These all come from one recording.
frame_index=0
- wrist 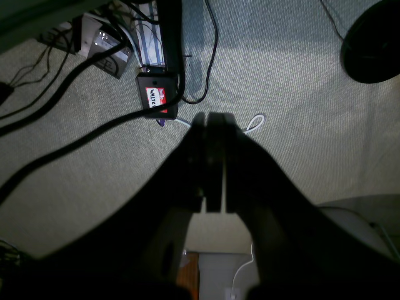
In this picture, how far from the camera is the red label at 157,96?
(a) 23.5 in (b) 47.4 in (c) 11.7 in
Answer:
a
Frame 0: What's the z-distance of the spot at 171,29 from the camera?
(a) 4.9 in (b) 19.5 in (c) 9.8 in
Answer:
b
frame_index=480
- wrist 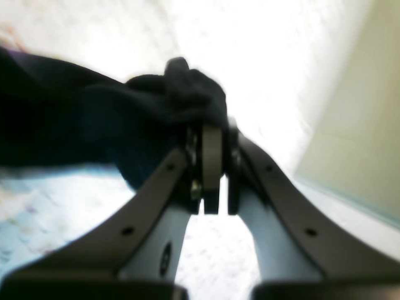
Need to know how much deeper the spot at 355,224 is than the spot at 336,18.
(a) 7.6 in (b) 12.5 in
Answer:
a
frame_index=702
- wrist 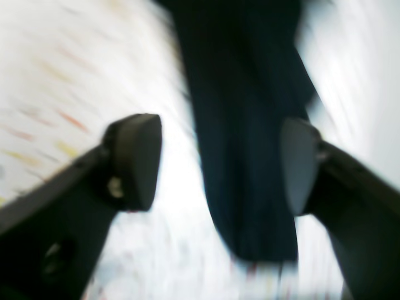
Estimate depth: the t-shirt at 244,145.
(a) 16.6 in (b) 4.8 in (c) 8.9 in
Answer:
c
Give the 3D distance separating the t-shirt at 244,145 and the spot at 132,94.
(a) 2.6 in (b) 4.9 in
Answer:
b
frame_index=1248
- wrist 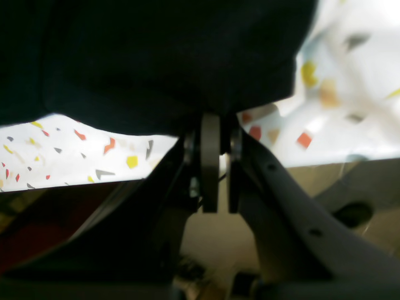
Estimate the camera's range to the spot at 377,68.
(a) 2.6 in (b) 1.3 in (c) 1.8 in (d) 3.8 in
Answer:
d
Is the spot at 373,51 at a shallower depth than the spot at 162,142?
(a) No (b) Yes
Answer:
b
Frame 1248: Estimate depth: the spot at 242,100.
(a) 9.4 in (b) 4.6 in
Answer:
b
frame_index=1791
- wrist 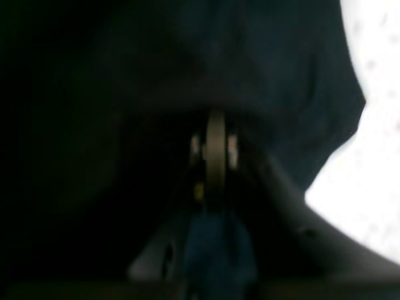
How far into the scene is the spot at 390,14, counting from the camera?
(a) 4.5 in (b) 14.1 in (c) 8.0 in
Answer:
a
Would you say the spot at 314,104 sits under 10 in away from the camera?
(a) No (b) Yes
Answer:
b
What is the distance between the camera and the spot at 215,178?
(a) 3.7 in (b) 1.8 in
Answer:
a
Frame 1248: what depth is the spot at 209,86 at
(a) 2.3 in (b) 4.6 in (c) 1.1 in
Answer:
b
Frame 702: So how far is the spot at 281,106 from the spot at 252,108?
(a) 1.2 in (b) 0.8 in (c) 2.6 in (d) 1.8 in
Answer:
a
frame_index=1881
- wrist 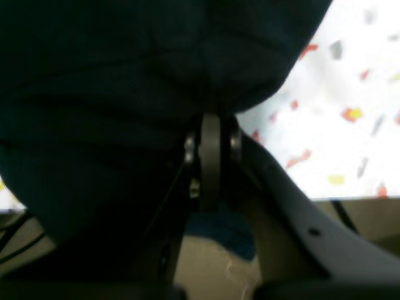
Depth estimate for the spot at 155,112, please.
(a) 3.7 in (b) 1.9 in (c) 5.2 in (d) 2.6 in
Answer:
c
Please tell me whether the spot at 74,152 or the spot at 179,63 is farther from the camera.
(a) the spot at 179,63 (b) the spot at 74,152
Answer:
b
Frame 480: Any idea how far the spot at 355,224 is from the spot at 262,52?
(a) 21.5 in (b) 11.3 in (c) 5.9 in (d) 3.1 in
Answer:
a
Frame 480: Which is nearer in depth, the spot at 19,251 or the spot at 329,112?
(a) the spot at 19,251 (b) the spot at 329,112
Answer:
a
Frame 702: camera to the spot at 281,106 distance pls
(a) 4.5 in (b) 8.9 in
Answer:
b
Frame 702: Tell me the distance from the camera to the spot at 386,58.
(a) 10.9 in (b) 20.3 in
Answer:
a
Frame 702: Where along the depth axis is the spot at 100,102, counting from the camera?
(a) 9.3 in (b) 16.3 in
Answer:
a
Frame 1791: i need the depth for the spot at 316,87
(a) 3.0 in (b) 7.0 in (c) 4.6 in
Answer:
c
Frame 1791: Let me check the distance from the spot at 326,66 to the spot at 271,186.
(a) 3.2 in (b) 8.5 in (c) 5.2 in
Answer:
a
